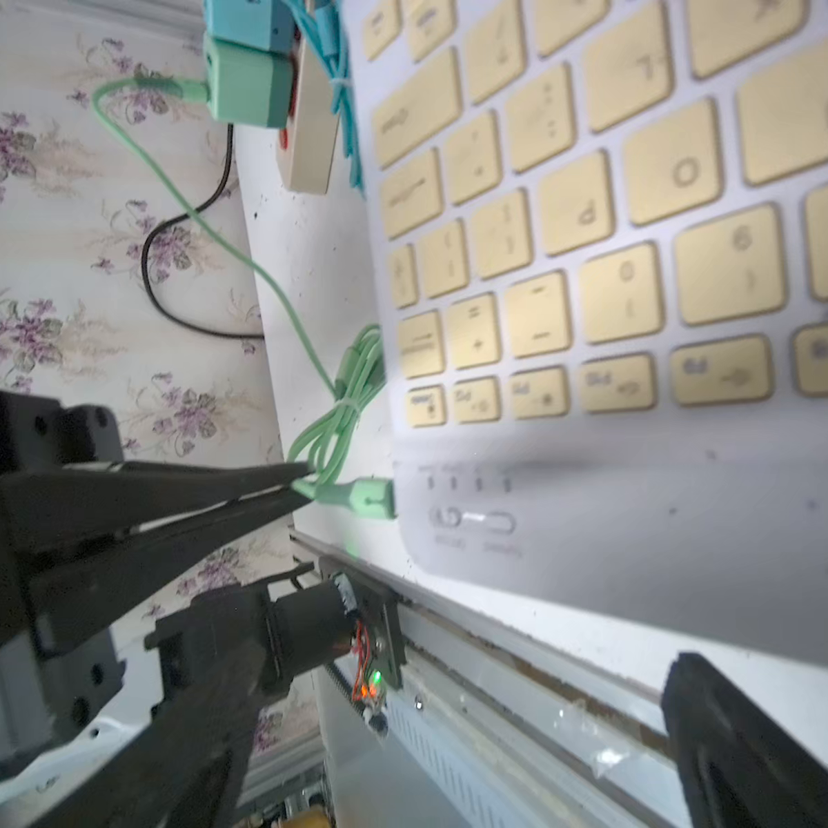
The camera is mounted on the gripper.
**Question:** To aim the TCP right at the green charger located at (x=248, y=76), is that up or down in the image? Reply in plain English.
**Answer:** Head up to aim at the green charger located at (x=248, y=76).

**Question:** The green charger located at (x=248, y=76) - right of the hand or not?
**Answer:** no

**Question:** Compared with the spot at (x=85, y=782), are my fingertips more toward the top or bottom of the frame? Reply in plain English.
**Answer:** The fingertips are nearer the top of the frame than the spot at (x=85, y=782).

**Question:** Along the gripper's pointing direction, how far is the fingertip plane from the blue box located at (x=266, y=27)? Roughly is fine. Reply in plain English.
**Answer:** 28 cm along the approach axis.

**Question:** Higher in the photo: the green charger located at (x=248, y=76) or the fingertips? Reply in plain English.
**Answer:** The green charger located at (x=248, y=76) is higher in the photo.

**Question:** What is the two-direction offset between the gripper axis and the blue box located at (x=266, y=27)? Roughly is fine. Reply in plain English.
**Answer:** To line the gripper up with the blue box located at (x=266, y=27) in its own frame, it should move 11 cm to the left and 16 cm up.

